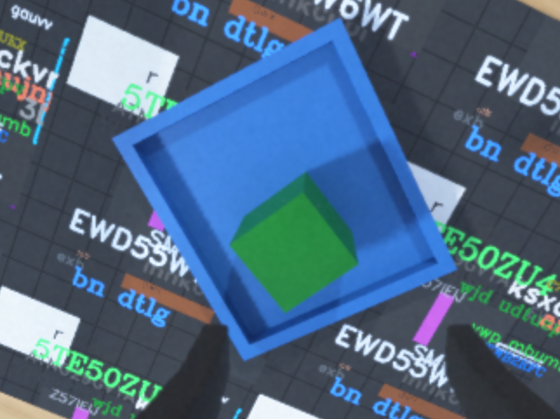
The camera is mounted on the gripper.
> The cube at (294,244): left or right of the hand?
Left.
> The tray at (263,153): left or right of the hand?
Left.
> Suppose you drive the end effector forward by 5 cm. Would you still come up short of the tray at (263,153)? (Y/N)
Y.
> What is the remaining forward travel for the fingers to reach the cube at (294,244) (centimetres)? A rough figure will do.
About 5 cm.
